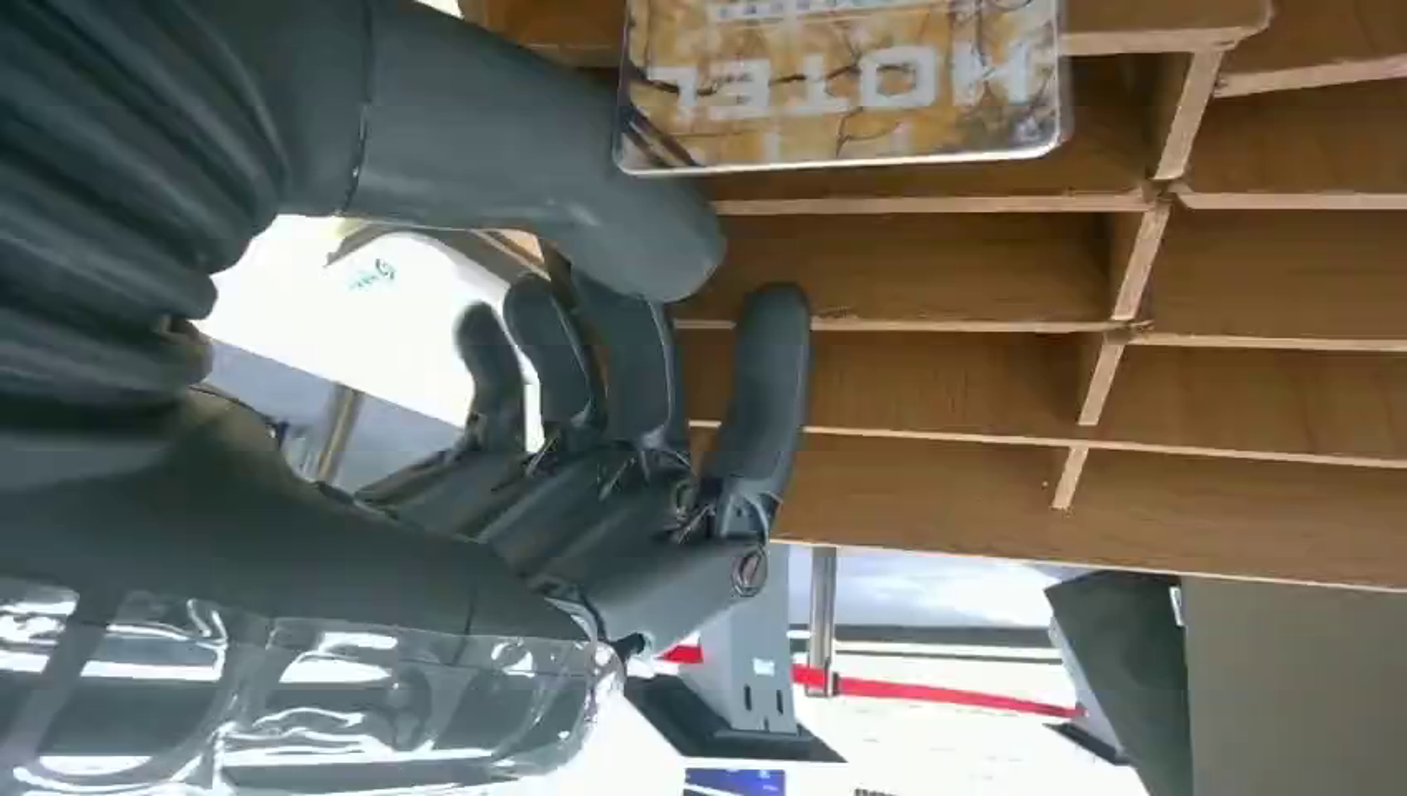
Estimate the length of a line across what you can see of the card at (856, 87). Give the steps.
Actual span ≈ 5.8 cm
Endpoints: (619, 87), (1066, 87)
Apparent span = 1066 - 619 = 447 px
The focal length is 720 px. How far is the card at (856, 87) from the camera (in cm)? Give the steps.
Depth = focal length · actual span / apparent span = 720 · 5.8 / 447 = 9.3 cm
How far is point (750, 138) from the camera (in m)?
0.095
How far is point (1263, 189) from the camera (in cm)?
10.0
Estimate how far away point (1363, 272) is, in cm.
11.8
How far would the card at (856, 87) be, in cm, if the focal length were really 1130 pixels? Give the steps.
Depth = focal length · actual span / apparent span = 1130 · 5.8 / 447 = 14.7 cm
